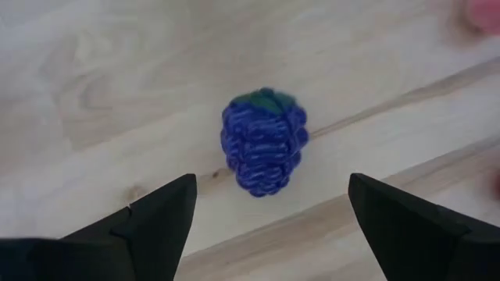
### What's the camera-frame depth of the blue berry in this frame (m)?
Approx. 0.125 meters

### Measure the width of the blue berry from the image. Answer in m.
Approx. 0.045 meters

